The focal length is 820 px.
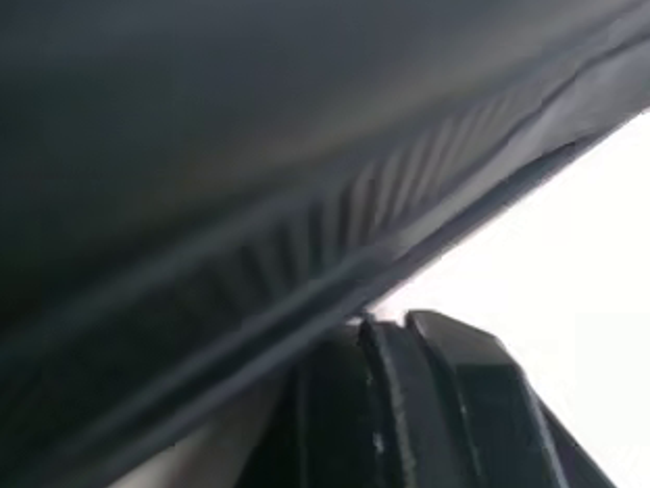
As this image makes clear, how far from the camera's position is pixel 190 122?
6.8 cm

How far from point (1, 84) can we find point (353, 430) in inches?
1.48

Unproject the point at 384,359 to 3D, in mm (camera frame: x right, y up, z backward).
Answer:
(5, -10, -71)

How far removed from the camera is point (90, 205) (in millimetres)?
65

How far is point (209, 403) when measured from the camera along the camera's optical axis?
0.250 feet

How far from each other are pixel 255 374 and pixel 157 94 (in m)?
0.03

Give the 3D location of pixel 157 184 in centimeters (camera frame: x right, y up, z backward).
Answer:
(-1.4, 0.5, -6.8)

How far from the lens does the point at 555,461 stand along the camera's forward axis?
0.06 m

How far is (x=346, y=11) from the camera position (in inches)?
2.90

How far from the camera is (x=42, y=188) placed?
63 millimetres

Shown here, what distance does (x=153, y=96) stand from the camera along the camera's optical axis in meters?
0.07

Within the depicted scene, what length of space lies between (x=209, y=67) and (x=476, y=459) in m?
0.04

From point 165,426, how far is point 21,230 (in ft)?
0.08

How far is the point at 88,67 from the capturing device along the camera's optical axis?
63 millimetres

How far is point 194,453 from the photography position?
78 mm

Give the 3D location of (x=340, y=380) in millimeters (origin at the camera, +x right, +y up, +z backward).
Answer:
(1, -12, -70)
